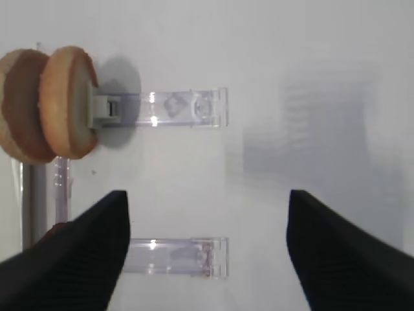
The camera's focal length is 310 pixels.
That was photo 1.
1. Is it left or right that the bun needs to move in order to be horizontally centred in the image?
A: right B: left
A: right
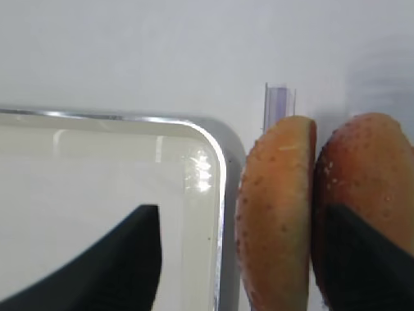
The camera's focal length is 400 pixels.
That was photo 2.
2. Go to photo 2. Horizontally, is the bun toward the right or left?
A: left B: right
B: right
